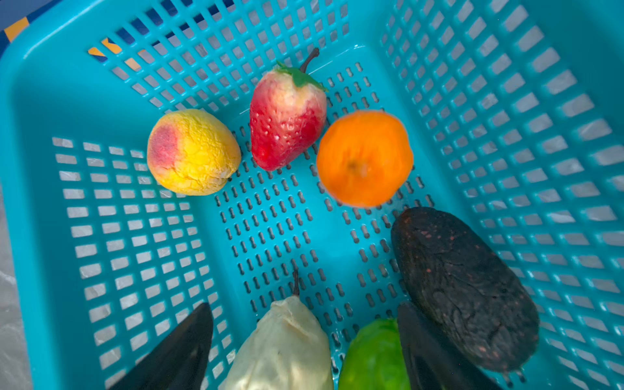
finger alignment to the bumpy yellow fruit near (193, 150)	Left by 0.079 m and up by 0.044 m
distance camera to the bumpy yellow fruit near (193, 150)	0.151 m
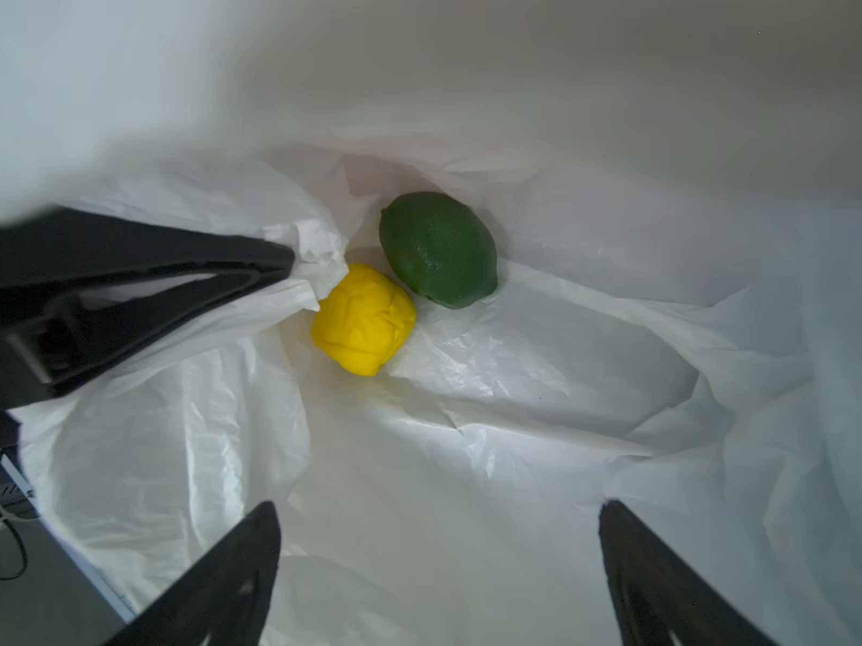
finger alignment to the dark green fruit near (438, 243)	Left by 0.004 m and up by 0.026 m
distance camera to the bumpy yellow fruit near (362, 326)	0.237 m
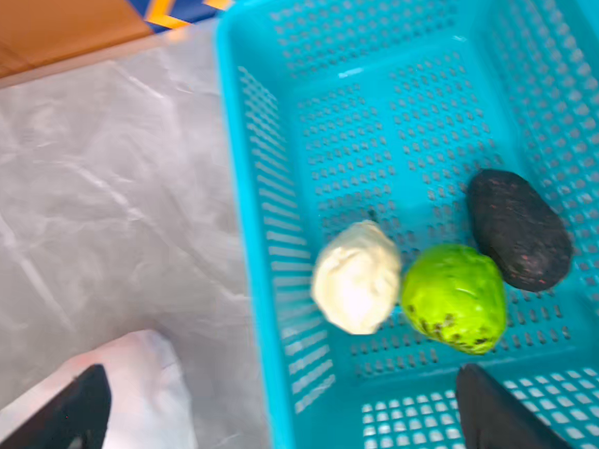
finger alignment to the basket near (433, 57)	Right by 0.149 m and up by 0.040 m
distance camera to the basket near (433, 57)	0.354 m
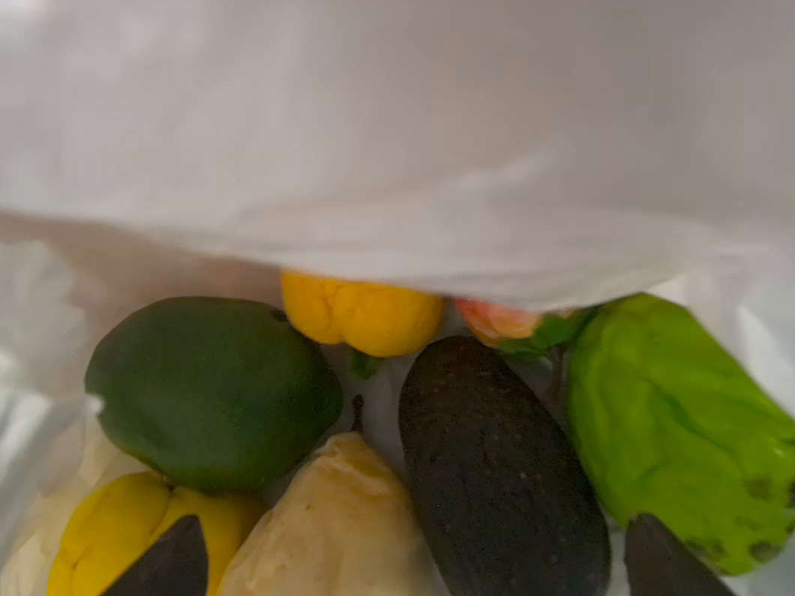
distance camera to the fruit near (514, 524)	0.138 m
